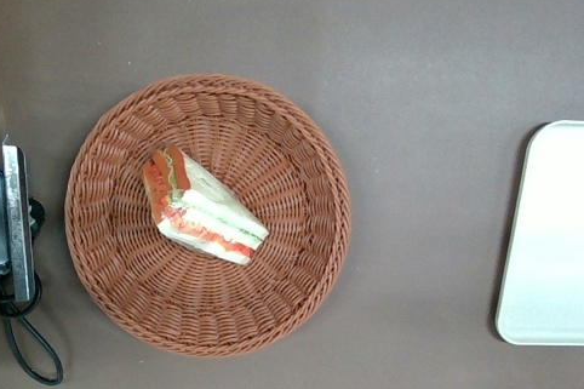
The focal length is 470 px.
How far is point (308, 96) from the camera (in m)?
0.503
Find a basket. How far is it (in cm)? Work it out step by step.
Location: (114, 268)
Edge pixels: (64, 216), (350, 216)
Apparent size = 350 - 64 = 286 px
Real size ~ 29.3 cm
Depth = focal length * real size / apparent size = 470 * 29.3 / 286 = 48.2 cm
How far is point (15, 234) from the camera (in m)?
0.454
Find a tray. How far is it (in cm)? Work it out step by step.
Location: (568, 232)
Edge pixels: (558, 121), (558, 344)
Apparent size = 344 - 121 = 223 px
Real size ~ 26.9 cm
Depth = focal length * real size / apparent size = 470 * 26.9 / 223 = 56.7 cm
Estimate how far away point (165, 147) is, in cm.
49.8
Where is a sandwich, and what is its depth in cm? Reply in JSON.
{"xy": [204, 207], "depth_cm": 41.3}
